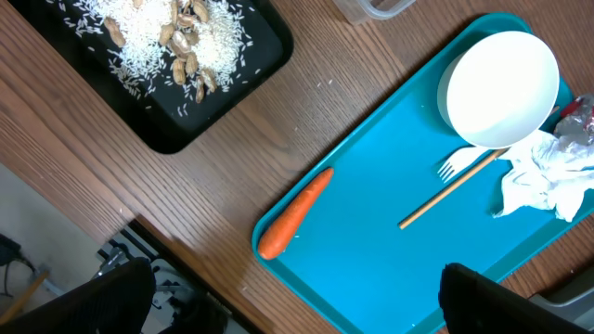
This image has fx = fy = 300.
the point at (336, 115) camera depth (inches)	14
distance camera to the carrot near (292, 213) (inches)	14
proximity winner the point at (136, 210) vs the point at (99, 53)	point at (99, 53)
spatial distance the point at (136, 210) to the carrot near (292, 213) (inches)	8
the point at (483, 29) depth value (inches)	13
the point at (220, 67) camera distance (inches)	13
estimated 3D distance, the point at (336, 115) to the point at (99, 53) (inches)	10
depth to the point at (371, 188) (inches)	15
